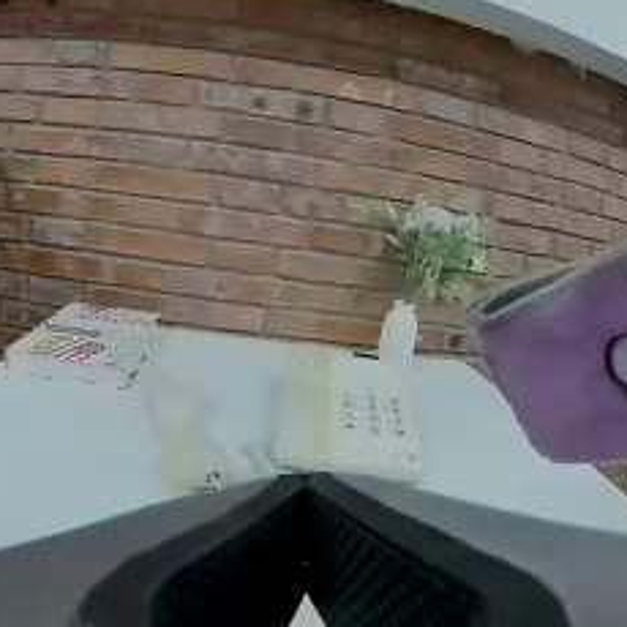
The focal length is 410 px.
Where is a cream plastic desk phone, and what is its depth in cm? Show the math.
Pixel: (350, 410)
Opposite edges: (281, 406), (414, 420)
Size in the image = sqrt((414 - 281)^2 + (420 - 406)^2) = 134 px
Real size ≈ 15.5 cm
Depth = focal length * real size / size in the image = 410 * 15.5 / 134 = 47.4 cm
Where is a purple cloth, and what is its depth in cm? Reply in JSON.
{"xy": [549, 328], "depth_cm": 20.0}
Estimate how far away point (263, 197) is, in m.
0.767
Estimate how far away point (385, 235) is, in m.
0.799
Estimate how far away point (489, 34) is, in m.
0.754
